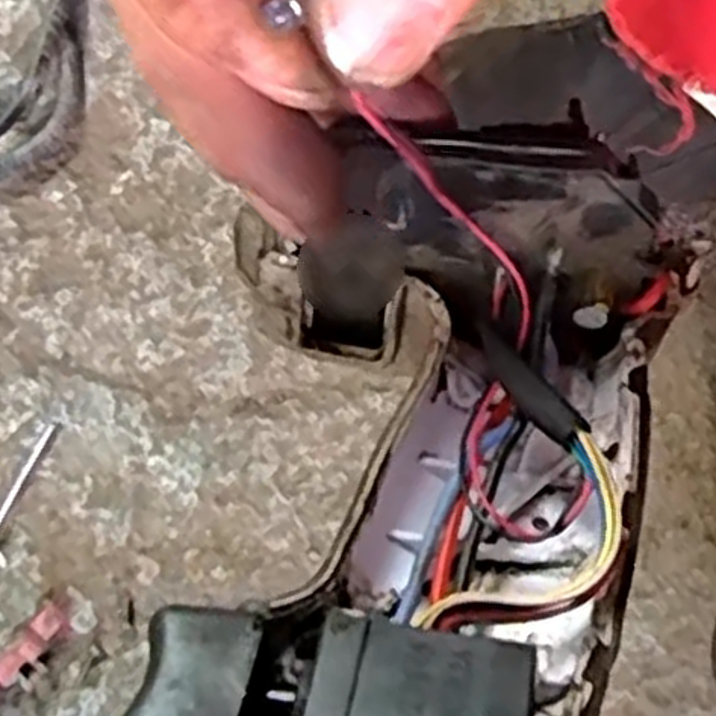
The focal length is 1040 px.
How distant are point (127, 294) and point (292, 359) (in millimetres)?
74

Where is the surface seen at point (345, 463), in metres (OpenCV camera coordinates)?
(-0.005, 0.039, 0.393)

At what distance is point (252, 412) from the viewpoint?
401 mm

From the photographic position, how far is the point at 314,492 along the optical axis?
38.7 centimetres

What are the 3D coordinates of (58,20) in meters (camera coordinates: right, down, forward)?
(-0.138, -0.156, 0.472)

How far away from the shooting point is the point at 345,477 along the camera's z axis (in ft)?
1.281

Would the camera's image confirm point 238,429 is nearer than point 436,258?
No

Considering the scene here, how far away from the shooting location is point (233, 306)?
1.384 feet

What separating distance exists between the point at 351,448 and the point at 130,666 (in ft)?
0.354

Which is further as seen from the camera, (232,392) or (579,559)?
(232,392)

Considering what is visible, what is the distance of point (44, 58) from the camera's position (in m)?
0.462

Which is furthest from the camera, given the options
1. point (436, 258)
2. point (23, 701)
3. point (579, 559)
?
point (23, 701)

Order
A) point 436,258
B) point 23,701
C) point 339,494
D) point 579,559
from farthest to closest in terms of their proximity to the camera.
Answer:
point 339,494 > point 23,701 > point 436,258 > point 579,559

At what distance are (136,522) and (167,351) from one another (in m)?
0.070

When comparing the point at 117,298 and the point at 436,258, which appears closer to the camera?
the point at 436,258

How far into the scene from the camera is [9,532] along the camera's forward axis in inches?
14.78

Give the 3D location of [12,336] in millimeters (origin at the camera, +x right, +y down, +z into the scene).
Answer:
(-136, -9, 413)

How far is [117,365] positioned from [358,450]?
101 millimetres

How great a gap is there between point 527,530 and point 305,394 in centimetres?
23.7

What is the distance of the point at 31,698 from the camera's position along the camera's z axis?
1.146 feet

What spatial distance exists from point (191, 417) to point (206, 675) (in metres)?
0.267

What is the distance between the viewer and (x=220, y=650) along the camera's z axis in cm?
14.0

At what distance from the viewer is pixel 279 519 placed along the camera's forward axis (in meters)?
0.381
